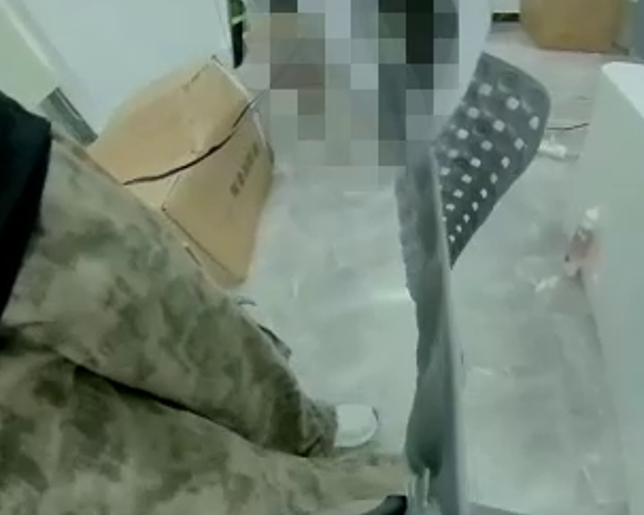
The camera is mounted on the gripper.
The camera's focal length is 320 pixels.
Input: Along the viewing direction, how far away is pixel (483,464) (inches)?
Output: Roughly 24.7 in from the viewpoint.
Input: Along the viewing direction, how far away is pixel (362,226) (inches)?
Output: Roughly 52.1 in from the viewpoint.
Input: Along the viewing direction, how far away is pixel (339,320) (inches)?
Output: Roughly 42.5 in from the viewpoint.
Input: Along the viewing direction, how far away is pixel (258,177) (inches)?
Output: Roughly 63.4 in from the viewpoint.
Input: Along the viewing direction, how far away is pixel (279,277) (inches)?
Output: Roughly 51.4 in from the viewpoint.
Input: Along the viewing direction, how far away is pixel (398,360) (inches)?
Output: Roughly 35.7 in from the viewpoint.
